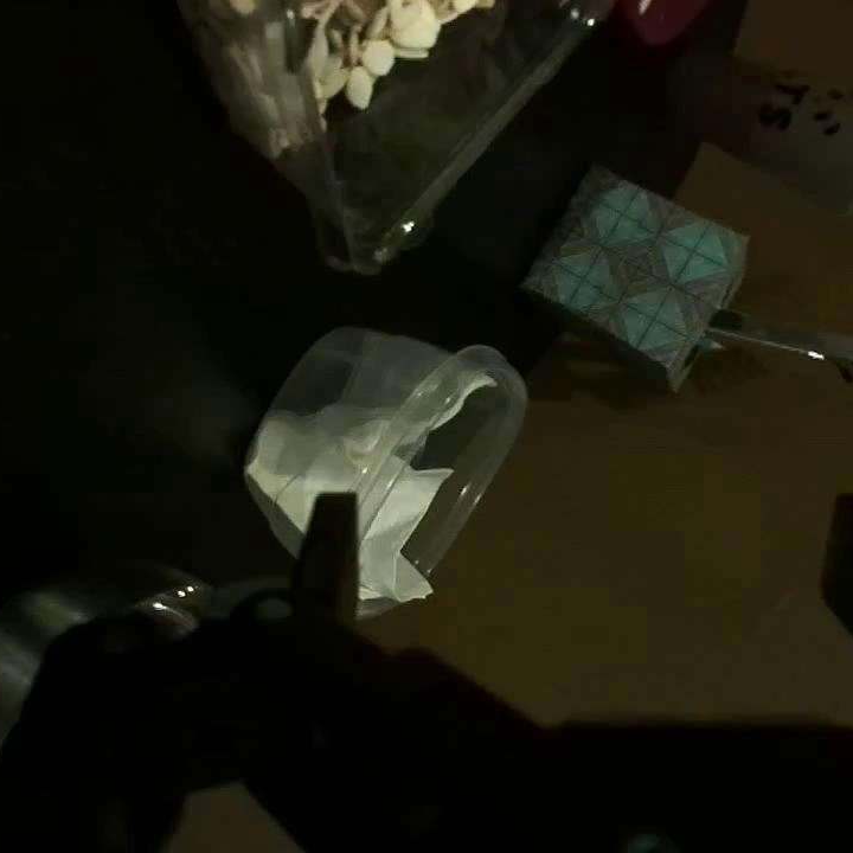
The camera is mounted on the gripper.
1. Camera distance of the patterned box at [637, 270]? Roughly is fine.
63 centimetres
2. How wide should I open the fingers to get around the patterned box at [637, 270]? Roughly is fine.
13 centimetres
